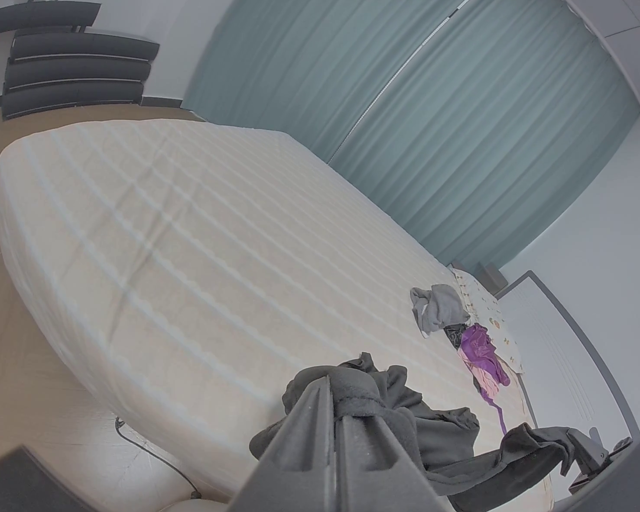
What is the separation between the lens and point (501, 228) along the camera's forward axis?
58.07 inches

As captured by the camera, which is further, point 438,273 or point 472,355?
point 438,273

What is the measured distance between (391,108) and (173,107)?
6.532 feet

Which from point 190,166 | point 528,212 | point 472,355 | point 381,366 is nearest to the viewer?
point 381,366

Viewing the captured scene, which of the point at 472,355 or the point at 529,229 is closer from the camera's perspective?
the point at 472,355

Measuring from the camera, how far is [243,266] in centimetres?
41.1

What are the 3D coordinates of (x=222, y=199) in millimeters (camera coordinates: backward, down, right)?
(-513, -136, -234)

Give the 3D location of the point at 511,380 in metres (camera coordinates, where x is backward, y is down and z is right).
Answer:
(-0.790, 0.618, 0.956)

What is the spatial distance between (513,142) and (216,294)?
1975mm

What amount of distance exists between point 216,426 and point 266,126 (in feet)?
6.575

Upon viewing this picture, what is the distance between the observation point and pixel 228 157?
684 mm

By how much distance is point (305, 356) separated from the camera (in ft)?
1.150

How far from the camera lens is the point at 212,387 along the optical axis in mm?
239

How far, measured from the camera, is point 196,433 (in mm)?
198

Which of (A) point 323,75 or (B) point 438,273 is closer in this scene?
(B) point 438,273

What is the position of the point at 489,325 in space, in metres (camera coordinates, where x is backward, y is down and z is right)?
(-0.898, 0.339, 0.838)

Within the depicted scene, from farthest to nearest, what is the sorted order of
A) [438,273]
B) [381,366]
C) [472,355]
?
[438,273]
[472,355]
[381,366]

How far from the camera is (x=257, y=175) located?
0.710m

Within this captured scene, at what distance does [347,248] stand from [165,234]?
509mm

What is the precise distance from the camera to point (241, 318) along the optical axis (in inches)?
13.17

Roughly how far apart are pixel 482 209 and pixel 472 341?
127.0cm

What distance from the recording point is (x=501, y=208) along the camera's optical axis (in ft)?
4.632

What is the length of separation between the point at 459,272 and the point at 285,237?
4.496 feet
